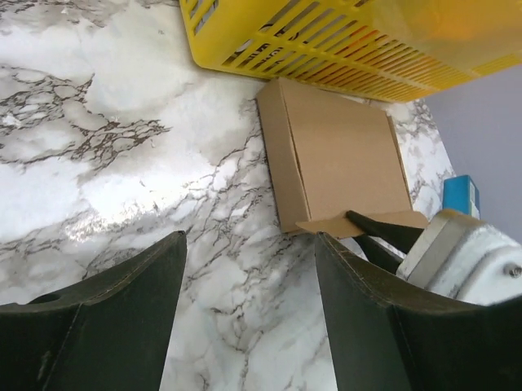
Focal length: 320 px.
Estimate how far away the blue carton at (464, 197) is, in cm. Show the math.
True size ≈ 6.0 cm
Opposite edges: (443, 197), (479, 197)
Size in the image = 479 − 443 = 36 px
Distance from the camera = focal length × true size / size in the image = 320 × 6.0 / 36 = 53.3 cm
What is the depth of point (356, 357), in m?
0.087
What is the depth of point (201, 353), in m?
0.211
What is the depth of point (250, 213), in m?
0.265
